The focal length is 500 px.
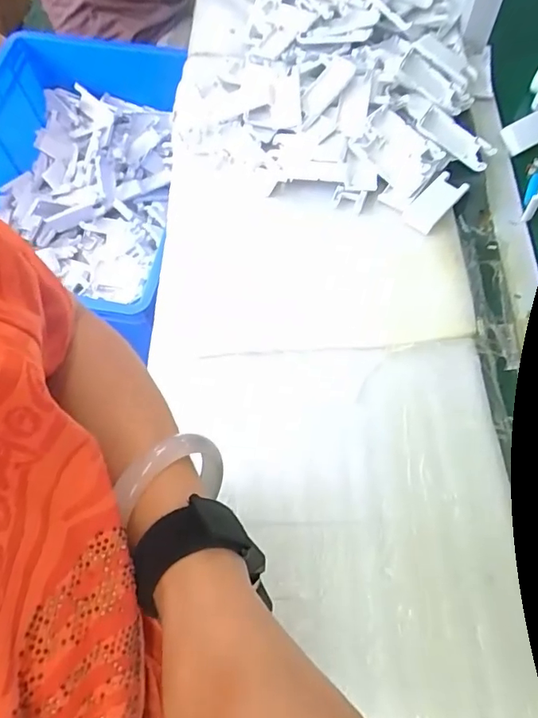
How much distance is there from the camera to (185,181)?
68.0cm

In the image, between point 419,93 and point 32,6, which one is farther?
point 32,6

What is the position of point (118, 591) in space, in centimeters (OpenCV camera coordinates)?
(-6.1, 9.4, 20.0)

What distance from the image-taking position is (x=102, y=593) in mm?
196

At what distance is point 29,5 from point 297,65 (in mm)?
1961

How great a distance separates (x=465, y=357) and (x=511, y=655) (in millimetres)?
276

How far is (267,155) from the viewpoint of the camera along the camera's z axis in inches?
25.67

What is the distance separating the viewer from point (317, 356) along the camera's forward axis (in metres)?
0.541

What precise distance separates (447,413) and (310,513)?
0.173m

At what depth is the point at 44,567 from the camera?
0.181 meters

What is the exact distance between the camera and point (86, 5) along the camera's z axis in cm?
92.4

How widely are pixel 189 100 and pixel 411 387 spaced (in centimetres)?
52.5

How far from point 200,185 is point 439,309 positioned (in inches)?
14.05

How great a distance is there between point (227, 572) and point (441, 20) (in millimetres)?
880

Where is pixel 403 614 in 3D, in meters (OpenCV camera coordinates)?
(0.117, 0.222, 0.432)

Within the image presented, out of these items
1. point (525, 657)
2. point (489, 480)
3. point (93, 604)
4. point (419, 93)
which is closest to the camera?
point (93, 604)

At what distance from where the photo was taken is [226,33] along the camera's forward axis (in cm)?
76.0

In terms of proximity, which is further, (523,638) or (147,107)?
(147,107)

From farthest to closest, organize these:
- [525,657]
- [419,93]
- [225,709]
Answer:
[419,93] → [525,657] → [225,709]

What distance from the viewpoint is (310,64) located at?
69.7cm

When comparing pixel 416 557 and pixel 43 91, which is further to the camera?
pixel 43 91

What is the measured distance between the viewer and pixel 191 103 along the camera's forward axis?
0.722m

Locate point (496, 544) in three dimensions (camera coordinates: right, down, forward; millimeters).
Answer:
(207, 169, 453)
